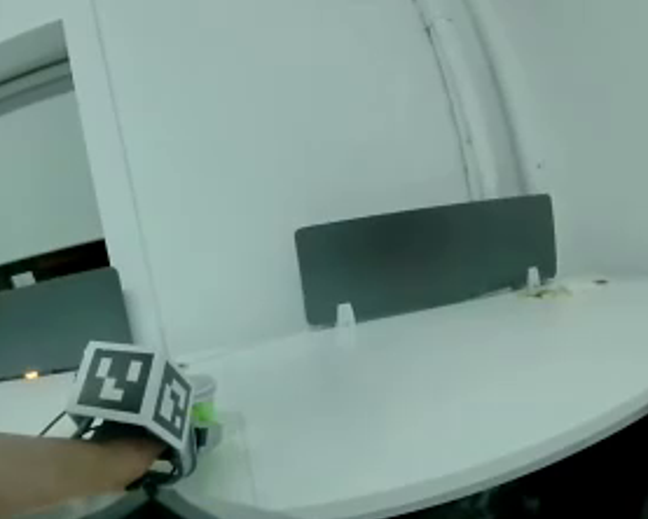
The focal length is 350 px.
Operator: Please give distance of the surface at [333, 473] from the table @ [469, 393]. Roughly is fine.
Robot: 24 centimeters
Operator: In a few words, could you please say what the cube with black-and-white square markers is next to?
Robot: A person's hand or wrist
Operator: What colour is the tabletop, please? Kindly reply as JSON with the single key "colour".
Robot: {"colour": "white"}
Operator: Depth reading at the table @ [469, 393]? Roughly is fine.
Robot: 48 centimeters
Operator: Identify the one closer to the camera: the surface at [1, 389] or the surface at [38, 87].
Robot: the surface at [1, 389]
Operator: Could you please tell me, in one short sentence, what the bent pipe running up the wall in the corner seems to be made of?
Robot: It looks like painted metal or plastic, though it's hard to be sure which.
